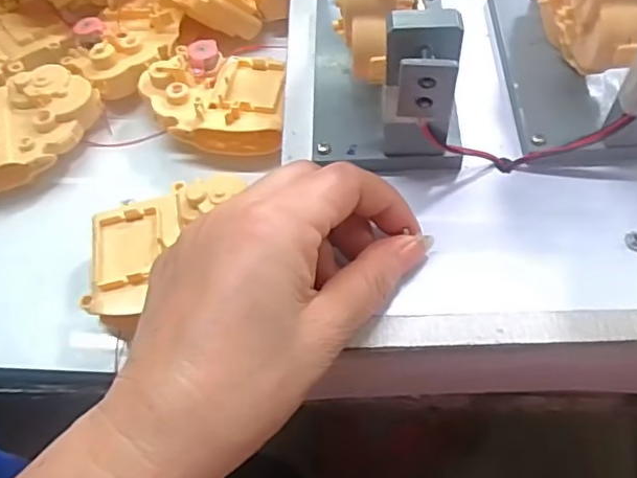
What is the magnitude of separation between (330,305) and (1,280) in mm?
233

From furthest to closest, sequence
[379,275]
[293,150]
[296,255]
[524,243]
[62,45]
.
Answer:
[62,45] → [293,150] → [524,243] → [379,275] → [296,255]

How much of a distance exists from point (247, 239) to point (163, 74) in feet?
0.684

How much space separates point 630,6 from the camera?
0.218 meters

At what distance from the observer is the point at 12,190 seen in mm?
361

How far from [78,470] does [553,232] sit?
0.195 metres

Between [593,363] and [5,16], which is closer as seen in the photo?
[593,363]

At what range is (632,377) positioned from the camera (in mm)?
281

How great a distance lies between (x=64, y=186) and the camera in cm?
36.5

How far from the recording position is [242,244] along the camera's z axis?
0.191 m

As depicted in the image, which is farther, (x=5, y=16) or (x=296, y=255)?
(x=5, y=16)

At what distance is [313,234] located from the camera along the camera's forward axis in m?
0.201

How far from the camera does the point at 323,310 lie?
204mm

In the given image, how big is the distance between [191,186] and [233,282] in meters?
0.146

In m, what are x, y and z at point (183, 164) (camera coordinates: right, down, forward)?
(-0.083, -0.047, 0.364)

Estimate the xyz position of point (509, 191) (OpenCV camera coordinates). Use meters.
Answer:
(0.086, -0.022, 0.256)

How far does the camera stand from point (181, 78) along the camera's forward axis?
35.9 cm

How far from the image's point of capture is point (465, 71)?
0.975 feet

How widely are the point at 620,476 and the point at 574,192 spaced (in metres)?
0.694

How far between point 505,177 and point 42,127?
0.870 ft

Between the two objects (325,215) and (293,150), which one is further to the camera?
(293,150)

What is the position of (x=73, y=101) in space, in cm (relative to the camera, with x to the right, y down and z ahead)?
(-14.8, -8.4, 35.5)

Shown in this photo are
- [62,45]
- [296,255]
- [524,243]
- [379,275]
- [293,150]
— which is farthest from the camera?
[62,45]
